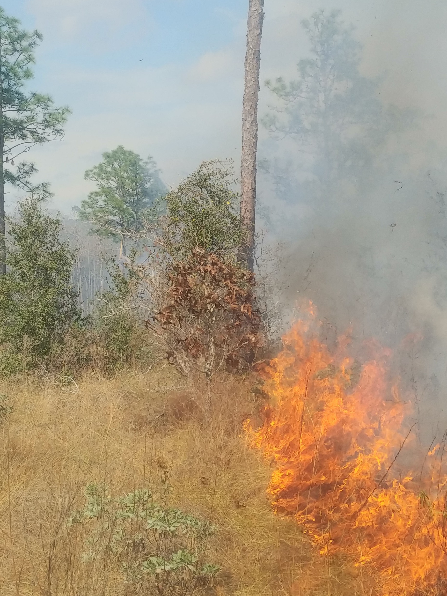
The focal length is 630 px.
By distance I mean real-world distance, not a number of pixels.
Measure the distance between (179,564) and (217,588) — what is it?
0.58 meters

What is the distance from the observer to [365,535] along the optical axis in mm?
5254

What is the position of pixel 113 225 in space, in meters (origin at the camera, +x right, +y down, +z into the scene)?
(-2.95, -1.99, 17.46)

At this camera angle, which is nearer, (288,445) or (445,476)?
(445,476)

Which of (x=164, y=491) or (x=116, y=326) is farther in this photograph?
(x=116, y=326)

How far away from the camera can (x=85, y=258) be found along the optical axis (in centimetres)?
2184

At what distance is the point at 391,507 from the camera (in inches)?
207

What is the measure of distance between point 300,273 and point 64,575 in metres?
6.75

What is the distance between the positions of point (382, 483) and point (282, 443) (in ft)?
4.68

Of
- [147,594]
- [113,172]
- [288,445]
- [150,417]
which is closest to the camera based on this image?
[147,594]

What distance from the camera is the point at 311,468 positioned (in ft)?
20.6

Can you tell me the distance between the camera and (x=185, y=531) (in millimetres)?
5088

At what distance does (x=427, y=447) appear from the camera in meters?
6.24

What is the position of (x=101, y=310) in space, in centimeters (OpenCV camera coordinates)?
(-226, 23, 1217)

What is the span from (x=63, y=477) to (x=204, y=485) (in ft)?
4.59

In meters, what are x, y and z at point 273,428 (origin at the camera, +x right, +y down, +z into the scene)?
(0.58, 1.46, 7.20)

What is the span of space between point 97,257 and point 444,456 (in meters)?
14.3

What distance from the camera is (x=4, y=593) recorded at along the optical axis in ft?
15.9

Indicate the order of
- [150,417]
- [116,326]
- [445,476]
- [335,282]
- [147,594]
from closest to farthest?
[147,594] < [445,476] < [150,417] < [335,282] < [116,326]

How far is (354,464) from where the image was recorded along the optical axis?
609 cm

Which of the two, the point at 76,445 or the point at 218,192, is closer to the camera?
the point at 76,445

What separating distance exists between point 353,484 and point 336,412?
98 centimetres

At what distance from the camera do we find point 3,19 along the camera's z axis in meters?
15.4
